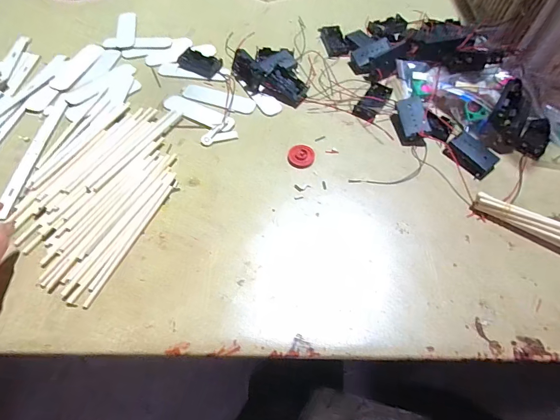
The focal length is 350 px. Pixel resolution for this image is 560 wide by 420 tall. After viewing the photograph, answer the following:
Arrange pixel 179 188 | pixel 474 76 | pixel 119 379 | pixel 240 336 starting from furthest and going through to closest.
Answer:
pixel 119 379
pixel 474 76
pixel 179 188
pixel 240 336

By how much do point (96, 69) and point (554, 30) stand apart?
2.044ft

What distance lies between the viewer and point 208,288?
34.6 cm

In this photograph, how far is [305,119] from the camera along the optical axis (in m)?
0.467

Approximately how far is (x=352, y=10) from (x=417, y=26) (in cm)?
11.6

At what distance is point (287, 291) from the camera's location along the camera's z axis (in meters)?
0.348

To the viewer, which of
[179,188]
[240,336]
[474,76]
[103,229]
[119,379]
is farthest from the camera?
[119,379]

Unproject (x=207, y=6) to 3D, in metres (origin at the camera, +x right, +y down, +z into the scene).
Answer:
(-0.126, -0.357, 0.610)

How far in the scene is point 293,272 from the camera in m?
0.358

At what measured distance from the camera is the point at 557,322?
340 mm

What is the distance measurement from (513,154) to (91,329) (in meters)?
0.520

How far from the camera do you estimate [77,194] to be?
38.2cm

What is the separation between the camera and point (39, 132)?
0.434 meters

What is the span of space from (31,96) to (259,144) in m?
0.311

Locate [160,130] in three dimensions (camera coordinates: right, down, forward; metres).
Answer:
(-0.153, -0.102, 0.445)

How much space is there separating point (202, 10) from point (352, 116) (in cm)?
34.6

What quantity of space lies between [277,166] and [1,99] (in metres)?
0.376

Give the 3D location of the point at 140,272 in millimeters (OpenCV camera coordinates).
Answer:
(-141, 63, 353)

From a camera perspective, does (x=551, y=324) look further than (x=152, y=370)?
No

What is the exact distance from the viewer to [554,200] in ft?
1.358

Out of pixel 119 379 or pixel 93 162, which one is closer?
pixel 93 162

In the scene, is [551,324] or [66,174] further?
[66,174]

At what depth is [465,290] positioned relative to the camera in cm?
35.1
